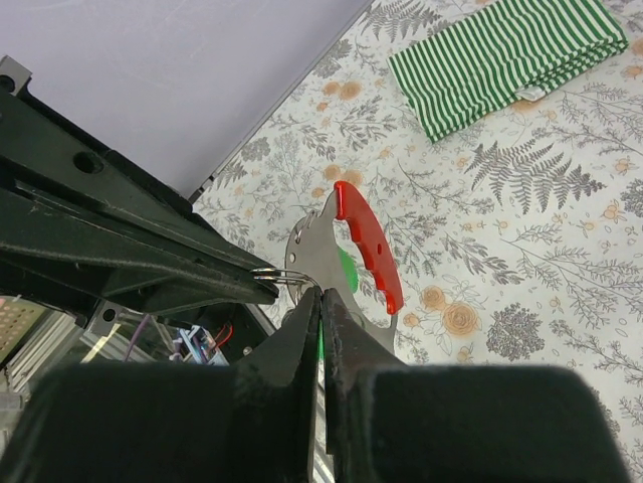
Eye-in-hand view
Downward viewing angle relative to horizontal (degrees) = 55
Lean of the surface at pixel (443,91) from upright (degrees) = 81
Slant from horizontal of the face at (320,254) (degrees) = 71
